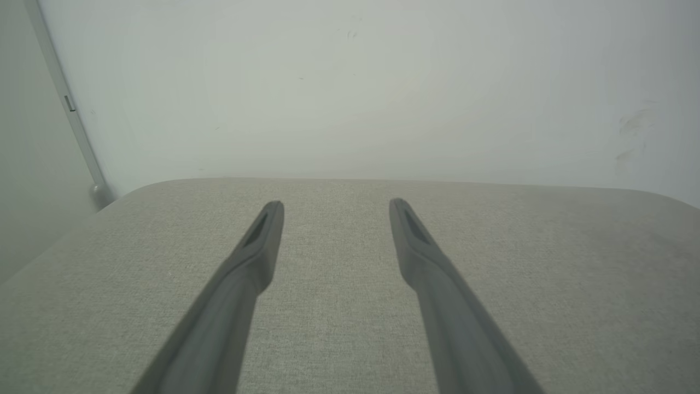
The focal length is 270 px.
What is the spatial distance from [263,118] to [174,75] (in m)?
0.214

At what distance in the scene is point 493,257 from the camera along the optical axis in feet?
1.013

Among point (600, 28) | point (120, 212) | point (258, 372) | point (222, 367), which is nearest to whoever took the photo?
point (222, 367)

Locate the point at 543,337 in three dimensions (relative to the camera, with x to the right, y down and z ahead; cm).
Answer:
(17.0, 13.1, 22.6)

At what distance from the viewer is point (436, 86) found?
1.998 feet

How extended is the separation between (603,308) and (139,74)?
2.895ft

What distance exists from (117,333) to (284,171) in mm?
518

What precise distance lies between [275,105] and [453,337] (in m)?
0.642

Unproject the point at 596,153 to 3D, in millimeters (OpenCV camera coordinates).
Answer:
(663, -93, 692)

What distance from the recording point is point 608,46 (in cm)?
57.1

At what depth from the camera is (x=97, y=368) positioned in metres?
0.189

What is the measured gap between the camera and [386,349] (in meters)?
0.215

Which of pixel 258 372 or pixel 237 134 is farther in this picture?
pixel 237 134

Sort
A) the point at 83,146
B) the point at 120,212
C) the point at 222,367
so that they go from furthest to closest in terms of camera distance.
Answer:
1. the point at 83,146
2. the point at 120,212
3. the point at 222,367

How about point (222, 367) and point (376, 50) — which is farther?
point (376, 50)

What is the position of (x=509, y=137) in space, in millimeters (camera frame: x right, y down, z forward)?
(404, -129, 669)

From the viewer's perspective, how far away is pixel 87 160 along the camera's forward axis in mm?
661

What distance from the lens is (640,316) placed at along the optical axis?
242 mm

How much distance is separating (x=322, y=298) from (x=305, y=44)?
1.709 feet

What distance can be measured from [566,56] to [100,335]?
2.931 feet

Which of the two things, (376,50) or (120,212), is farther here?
(376,50)

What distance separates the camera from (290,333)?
22.3 centimetres

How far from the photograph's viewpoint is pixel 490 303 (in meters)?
0.254
